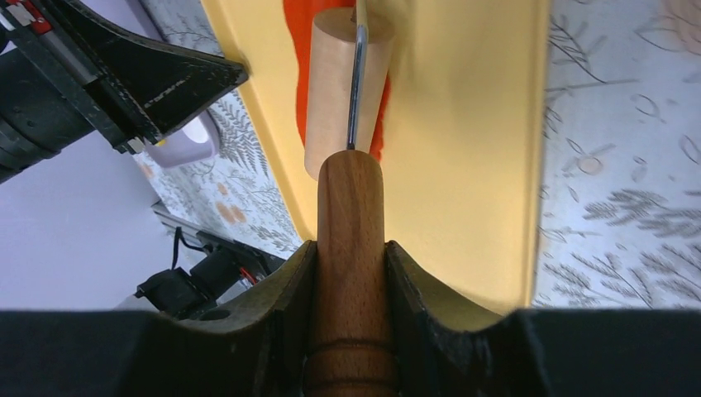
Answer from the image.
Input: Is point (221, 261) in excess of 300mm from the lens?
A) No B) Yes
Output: B) Yes
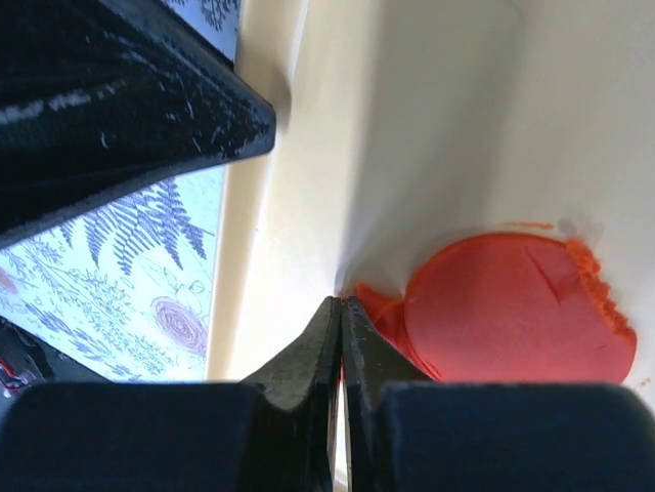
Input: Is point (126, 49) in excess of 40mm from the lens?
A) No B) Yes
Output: B) Yes
